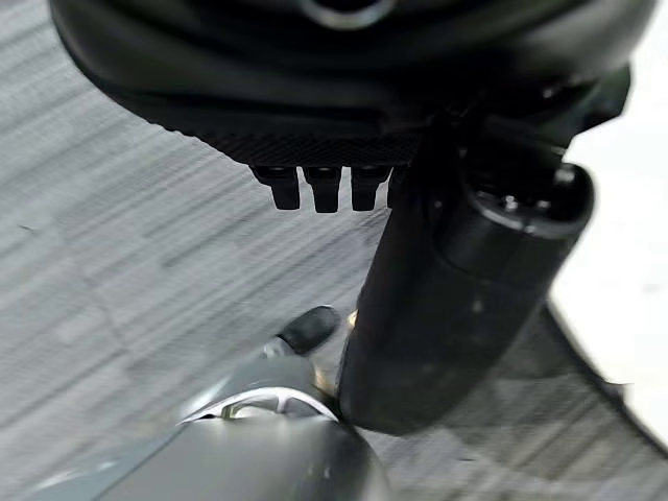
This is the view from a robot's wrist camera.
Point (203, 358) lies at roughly 56.7 cm from the camera.
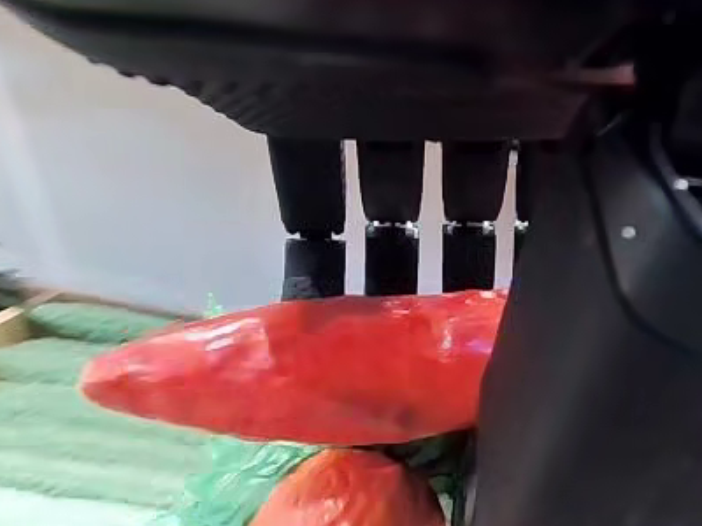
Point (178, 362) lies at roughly 8.9 cm from the camera.
